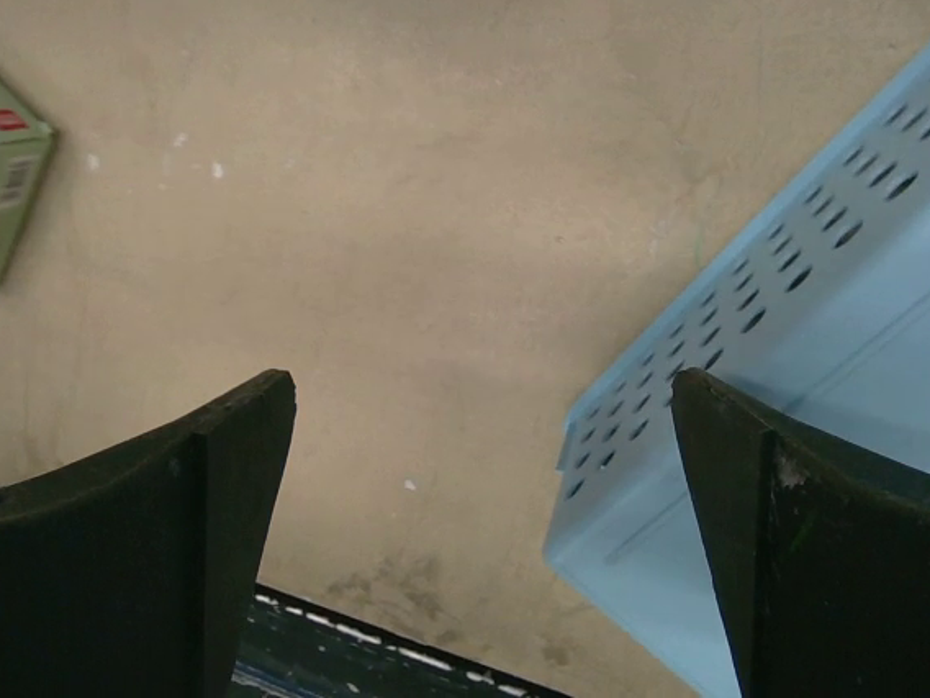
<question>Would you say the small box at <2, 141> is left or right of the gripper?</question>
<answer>left</answer>
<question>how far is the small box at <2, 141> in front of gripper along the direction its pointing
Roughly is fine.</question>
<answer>15 centimetres</answer>
